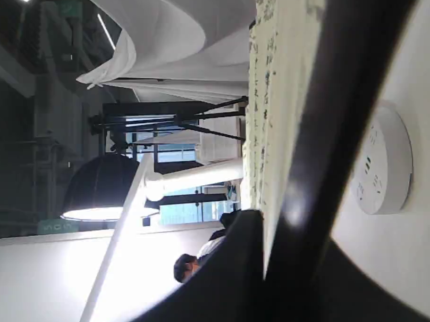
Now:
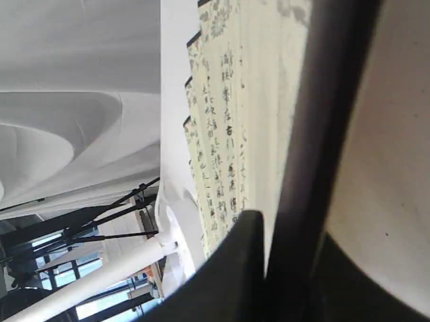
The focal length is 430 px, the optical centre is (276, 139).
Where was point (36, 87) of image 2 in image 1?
out of view
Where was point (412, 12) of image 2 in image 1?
out of view
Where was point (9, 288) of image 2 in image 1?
[107, 150]
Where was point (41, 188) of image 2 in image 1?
[165, 69]
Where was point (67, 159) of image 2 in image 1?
[196, 49]
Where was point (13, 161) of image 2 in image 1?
[150, 35]
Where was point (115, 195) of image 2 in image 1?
[224, 96]
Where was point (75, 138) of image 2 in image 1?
[210, 30]
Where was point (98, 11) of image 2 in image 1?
out of view
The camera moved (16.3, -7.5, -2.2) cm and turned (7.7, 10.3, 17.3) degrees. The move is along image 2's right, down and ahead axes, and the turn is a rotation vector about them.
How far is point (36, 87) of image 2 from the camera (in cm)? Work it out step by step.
Match in image 1: out of view, so can't triangulate
Depth ≈ 168.3 cm
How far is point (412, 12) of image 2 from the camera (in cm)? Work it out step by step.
Match in image 1: out of view, so can't triangulate
Depth ≈ 13.2 cm
